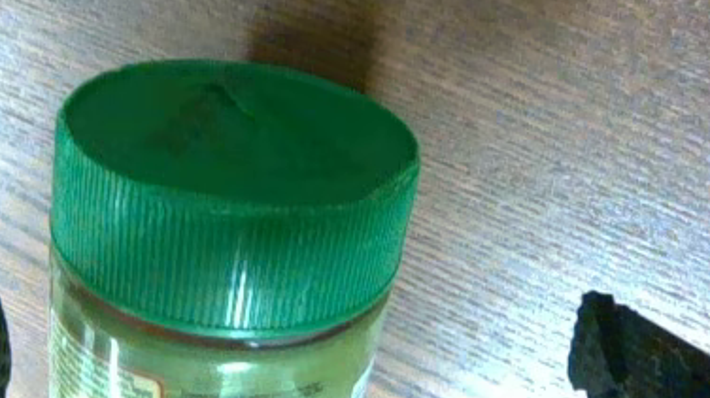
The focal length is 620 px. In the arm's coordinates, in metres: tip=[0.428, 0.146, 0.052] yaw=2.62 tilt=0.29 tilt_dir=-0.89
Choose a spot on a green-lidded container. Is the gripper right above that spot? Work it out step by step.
Green-lidded container: pixel (236, 166)
Where the gripper would land: (278, 340)
Error right in the image ≈ -0.008 m
Error up in the image ≈ 0.026 m
Image right, in the arm's axes = (cos(yaw), sin(yaw)) = (cos(2.62), sin(2.62)) = (-0.867, 0.498)
Image up, in the arm's axes = (-sin(yaw), cos(yaw)) = (-0.498, -0.867)
Move = error right × image right + error up × image up = -0.008 × (-0.867, 0.498) + 0.026 × (-0.498, -0.867) = (-0.006, -0.027) m
New position = tip + move = (0.428, 0.146) + (-0.006, -0.027) = (0.422, 0.119) m
Distance to move = √((-0.006)² + (-0.027)²) = 0.028 m
Lined up (within 0.02 m)? 0.028 ≥ 0.02, so no
